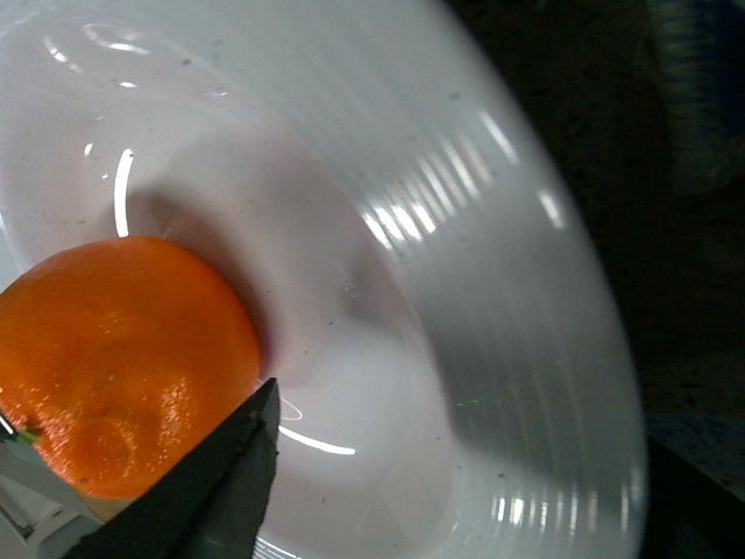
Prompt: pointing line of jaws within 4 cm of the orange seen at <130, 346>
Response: no

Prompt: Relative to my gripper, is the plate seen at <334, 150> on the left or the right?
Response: Left, that's it.

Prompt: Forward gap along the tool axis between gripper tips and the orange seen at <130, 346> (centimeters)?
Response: About 1 cm along the axis.

